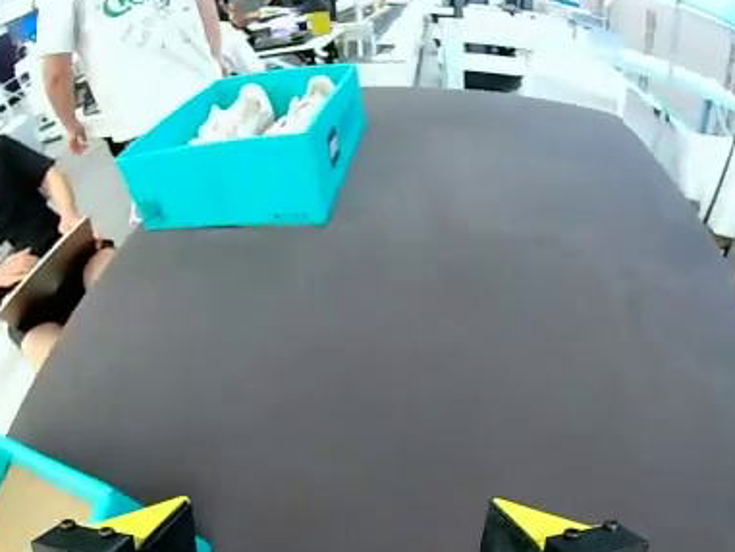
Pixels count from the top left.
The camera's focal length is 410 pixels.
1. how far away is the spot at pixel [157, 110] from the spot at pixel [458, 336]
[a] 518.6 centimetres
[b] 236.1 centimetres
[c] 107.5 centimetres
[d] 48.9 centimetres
c
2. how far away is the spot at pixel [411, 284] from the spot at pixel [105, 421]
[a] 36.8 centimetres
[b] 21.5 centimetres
a
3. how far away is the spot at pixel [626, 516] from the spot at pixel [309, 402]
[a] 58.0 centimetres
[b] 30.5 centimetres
b
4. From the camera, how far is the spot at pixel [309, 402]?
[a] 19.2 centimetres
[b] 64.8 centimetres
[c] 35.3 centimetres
c
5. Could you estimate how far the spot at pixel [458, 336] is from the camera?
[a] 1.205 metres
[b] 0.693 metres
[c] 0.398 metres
c
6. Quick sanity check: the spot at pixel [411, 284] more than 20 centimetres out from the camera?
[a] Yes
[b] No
a
